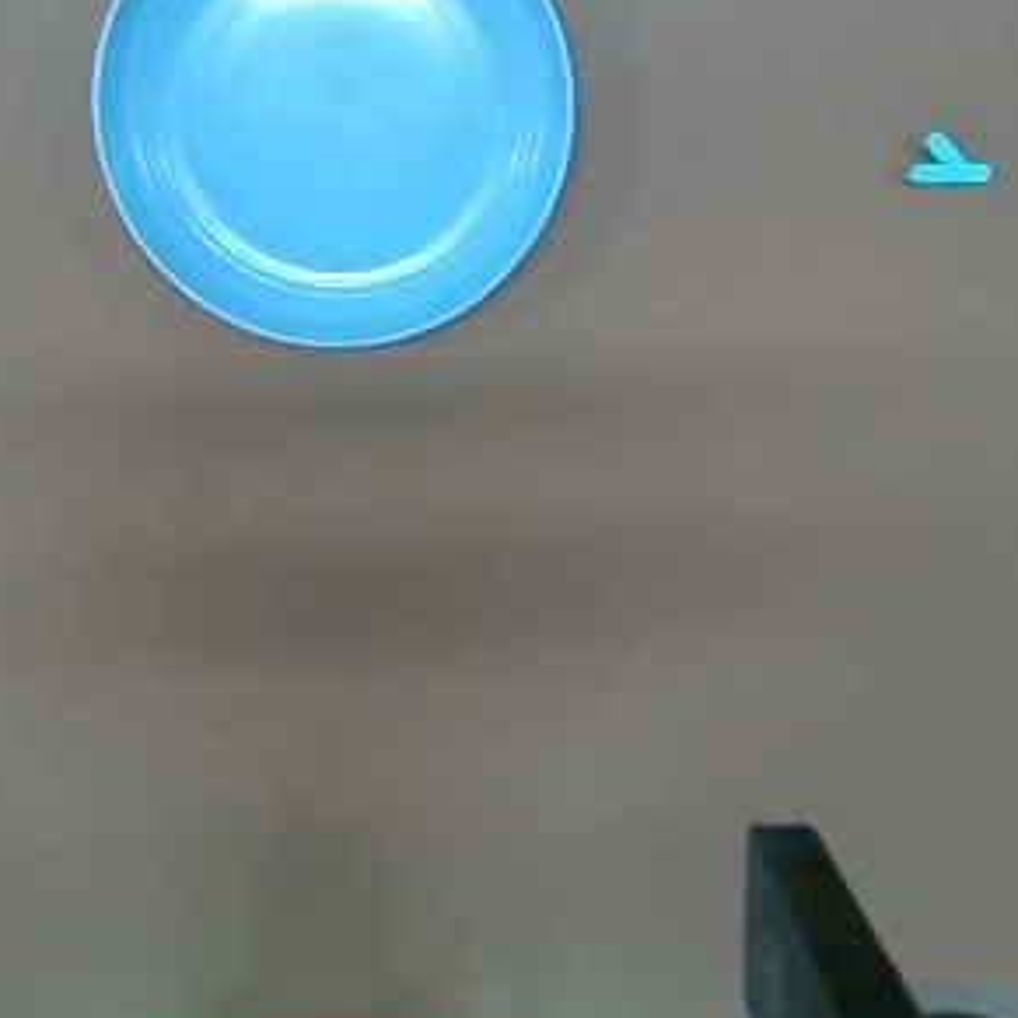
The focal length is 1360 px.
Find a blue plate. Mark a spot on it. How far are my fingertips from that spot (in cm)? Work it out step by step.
Where the fingertips would meet: at (352, 856), depth ≈ 16.4 cm
Blue plate: at (330, 82), depth ≈ 57.0 cm
Ahead = object depth − fingertip depth = 57.0 − 16.4 = 40.6 cm
Right of the fingertips ≈ -3.5 cm
Down from the fingertips ≈ -17.2 cm
Straight-line distance = √(ahead² + right² + down²) = √(40.6² + (-3.5)² + (-17.2)²) = 44.2 cm
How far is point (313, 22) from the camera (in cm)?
56.5
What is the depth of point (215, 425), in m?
0.609
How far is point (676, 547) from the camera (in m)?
0.621
